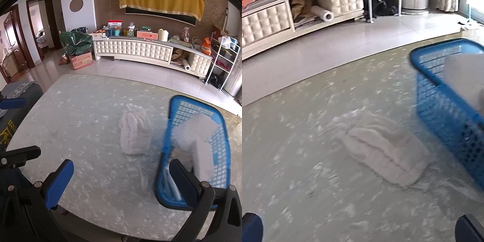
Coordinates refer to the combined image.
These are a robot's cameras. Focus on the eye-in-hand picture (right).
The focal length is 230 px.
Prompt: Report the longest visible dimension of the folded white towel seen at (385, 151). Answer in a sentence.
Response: At full length, the folded white towel seen at (385, 151) measures close to 14.0cm.

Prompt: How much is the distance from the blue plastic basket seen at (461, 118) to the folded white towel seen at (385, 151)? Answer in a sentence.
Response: The actual distance between the blue plastic basket seen at (461, 118) and the folded white towel seen at (385, 151) is close to 12.6cm.

